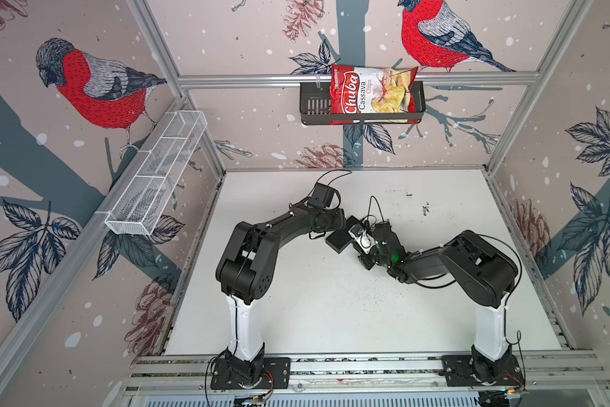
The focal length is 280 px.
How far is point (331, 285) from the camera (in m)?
0.90
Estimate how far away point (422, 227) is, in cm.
106.2
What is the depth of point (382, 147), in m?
1.23
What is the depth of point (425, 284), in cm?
90.9
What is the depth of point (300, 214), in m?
0.69
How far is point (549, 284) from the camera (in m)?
0.94
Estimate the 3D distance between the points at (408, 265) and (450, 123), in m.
0.68
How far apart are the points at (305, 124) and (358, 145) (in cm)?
33.3
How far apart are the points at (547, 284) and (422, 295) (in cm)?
43.6
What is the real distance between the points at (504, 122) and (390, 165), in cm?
47.7
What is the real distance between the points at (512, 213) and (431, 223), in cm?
36.4
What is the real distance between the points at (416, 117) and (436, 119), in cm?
23.9
